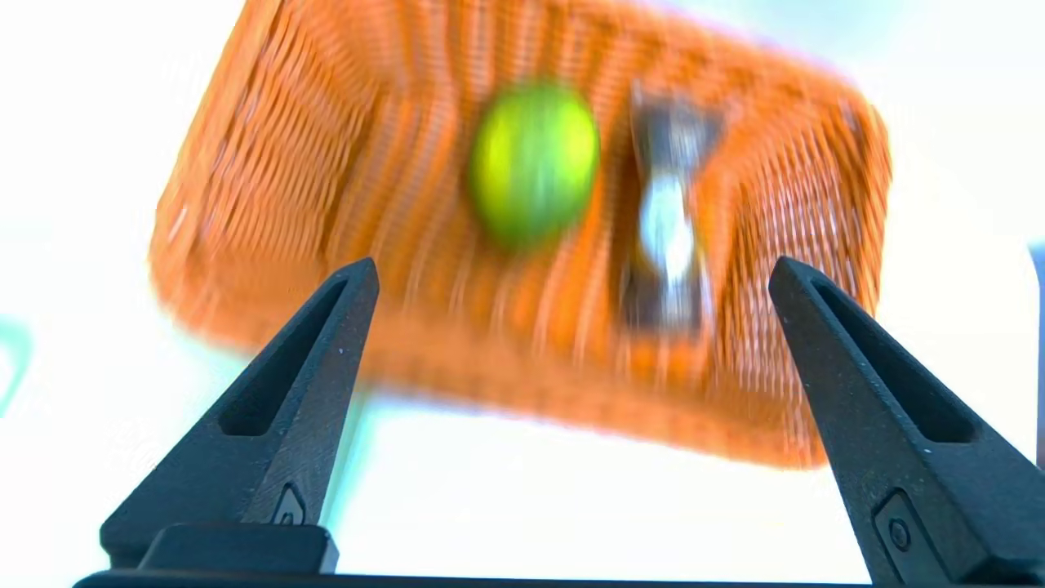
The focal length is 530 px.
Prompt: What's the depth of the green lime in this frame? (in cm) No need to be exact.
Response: 23 centimetres from the camera.

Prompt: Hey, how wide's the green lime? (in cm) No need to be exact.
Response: About 6 centimetres.

